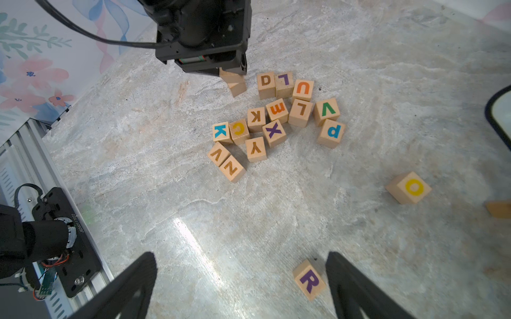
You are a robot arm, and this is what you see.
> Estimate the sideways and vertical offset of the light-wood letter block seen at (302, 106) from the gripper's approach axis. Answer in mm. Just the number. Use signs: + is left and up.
[-91, 30]
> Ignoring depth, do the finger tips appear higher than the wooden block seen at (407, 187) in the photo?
no
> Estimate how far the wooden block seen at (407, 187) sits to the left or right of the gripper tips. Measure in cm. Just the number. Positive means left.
-21.5
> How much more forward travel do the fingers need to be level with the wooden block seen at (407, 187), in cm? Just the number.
13.6
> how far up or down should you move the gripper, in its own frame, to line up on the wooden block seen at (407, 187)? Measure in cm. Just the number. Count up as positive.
-4.9
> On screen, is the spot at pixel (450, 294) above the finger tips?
no
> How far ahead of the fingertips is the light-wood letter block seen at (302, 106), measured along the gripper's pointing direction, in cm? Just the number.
23.1
